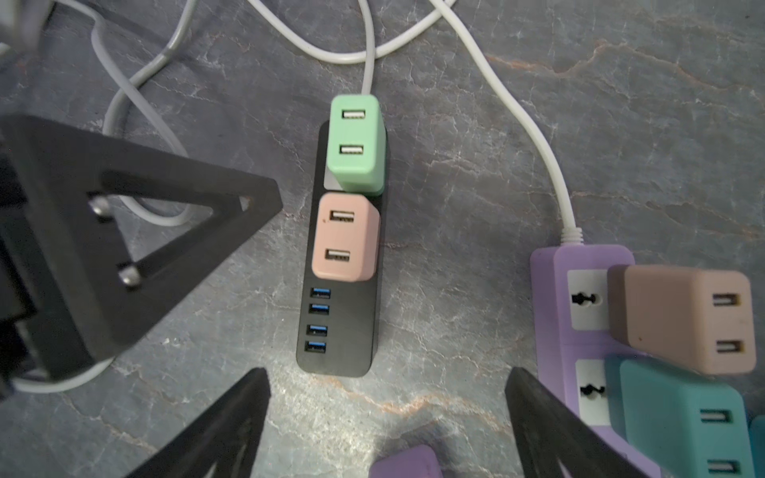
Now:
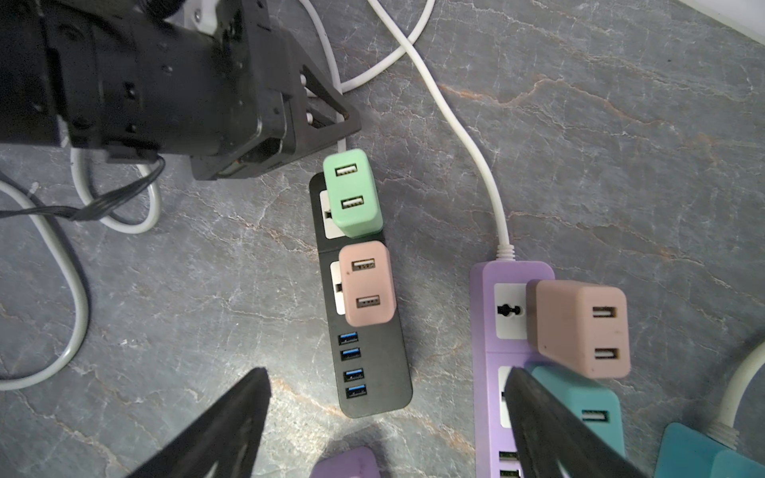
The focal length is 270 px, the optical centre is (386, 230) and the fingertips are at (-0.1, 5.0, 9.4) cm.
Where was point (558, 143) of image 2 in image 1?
[622, 115]
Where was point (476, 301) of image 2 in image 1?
[543, 290]
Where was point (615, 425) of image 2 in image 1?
[739, 425]
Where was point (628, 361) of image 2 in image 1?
[753, 355]
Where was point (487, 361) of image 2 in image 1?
[563, 354]
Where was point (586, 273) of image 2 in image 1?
[658, 256]
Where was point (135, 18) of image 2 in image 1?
out of view
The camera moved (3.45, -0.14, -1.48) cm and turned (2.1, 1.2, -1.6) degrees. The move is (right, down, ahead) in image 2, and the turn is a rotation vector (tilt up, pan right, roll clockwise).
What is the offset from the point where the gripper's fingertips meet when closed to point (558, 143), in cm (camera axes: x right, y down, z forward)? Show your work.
In image 1: (622, 115)
Lens distortion: small
Without the rotation = (622, 115) rotated by (-2.1, -1.2, 1.6) degrees = (612, 135)
Parallax in x = 612 - 558 = 54 px
Pixels from centre = 612 - 386 = 226 px
Depth = (focal length * move right - pixels from centre * move ahead) / parallax = (270 * 3.45 - 226 * (-1.48)) / 54 = (931.5 - (-334.48)) / 54 = 1265.98 / 54 = 23.4 cm
Right of the camera ~ 14.9 cm
Down from the camera ~ -7.0 cm
Offset = (right, down, depth) - fingertips = (14.9, -7.0, 23.4) - (-0.1, 5.0, 9.4) = (15.0, -12.0, 14.0) cm
Between the fingers? no
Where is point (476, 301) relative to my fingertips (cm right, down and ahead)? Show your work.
In image 1: (543, 290)
Lens distortion: small
Without the rotation = (543, 290) rotated by (-2.1, -1.2, 1.6) degrees = (535, 304)
Parallax in x = 535 - 476 = 59 px
Pixels from centre = 535 - 386 = 149 px
Depth = (focal length * move right - pixels from centre * move ahead) / parallax = (270 * 3.45 - 149 * (-1.48)) / 59 = (931.5 - (-220.52)) / 59 = 1152.02 / 59 = 19.5 cm
Right of the camera ~ 6.5 cm
Down from the camera ~ 4.8 cm
Offset = (right, down, depth) - fingertips = (6.5, 4.8, 19.5) - (-0.1, 5.0, 9.4) = (6.6, -0.2, 10.1) cm
Between the fingers? no
